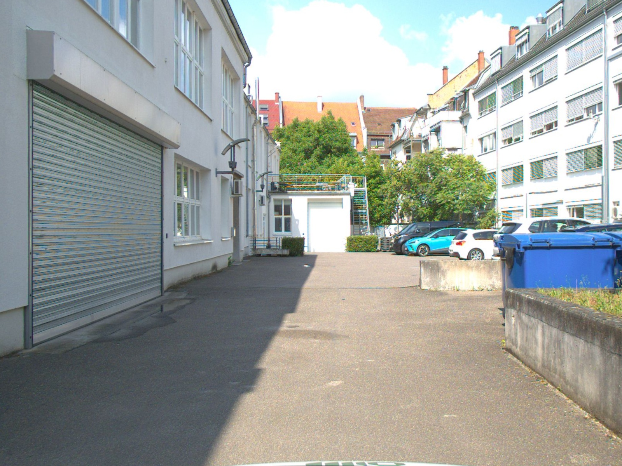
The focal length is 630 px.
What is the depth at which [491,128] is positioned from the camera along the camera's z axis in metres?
50.8

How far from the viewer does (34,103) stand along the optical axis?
8.01 meters

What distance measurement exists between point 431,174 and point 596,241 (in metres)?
44.3

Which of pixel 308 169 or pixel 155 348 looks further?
pixel 308 169

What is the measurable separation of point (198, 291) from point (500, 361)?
9.18 metres

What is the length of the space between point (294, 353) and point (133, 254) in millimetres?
5587

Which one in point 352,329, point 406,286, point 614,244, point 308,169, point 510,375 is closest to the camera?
point 510,375

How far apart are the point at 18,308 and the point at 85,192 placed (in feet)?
8.78

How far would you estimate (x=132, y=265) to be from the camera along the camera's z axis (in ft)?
39.9

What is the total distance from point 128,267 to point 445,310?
593 cm

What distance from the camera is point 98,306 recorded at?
10.4 m

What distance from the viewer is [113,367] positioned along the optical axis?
272 inches

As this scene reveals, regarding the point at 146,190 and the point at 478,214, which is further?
the point at 478,214

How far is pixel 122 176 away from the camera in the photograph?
11.5 meters

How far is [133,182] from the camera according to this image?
12090mm

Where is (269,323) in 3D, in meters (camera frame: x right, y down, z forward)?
(-0.68, 1.43, 10.36)

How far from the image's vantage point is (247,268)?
73.6 ft

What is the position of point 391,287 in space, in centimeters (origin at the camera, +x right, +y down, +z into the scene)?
(190, 123, 1485)

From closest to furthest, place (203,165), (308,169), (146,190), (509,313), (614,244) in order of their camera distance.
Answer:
(509,313) → (614,244) → (146,190) → (203,165) → (308,169)

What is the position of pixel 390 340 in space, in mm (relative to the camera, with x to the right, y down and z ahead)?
(1045, 1359, 8291)

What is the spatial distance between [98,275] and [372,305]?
16.5ft

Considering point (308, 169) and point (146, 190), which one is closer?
point (146, 190)

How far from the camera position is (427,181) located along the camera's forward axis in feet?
166
